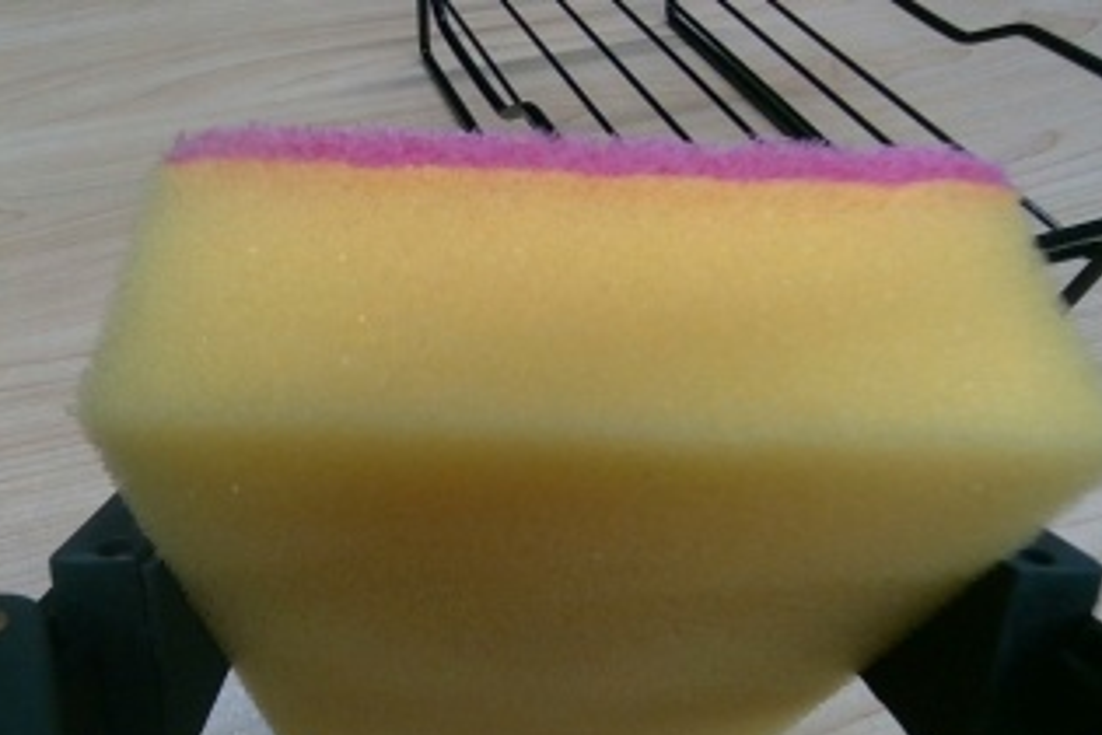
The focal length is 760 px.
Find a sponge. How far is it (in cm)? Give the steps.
Location: (582, 421)
Edge pixels: (104, 453), (1086, 488)
Apparent size = √((1086 - 104)² + (488 - 453)²) = 983 px
Real size ≈ 6.1 cm
Distance = focal length · real size / apparent size = 760 · 6.1 / 983 = 4.7 cm
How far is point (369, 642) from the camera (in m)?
0.068
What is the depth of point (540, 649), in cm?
6.9
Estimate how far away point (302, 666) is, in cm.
7.3
